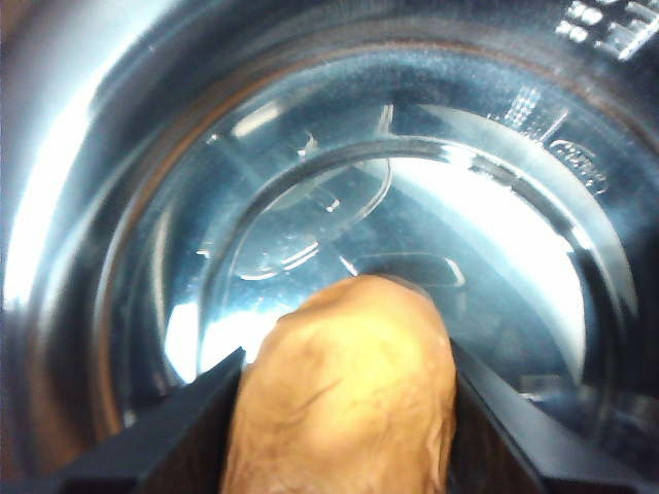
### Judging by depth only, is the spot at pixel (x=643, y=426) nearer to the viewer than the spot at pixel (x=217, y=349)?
Yep

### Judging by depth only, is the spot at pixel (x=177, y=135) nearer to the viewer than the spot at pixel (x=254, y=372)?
Nope

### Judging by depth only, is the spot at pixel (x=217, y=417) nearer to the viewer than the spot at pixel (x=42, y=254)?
Yep

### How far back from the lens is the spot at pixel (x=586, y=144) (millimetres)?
122

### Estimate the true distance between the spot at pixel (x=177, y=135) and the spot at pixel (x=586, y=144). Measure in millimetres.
117

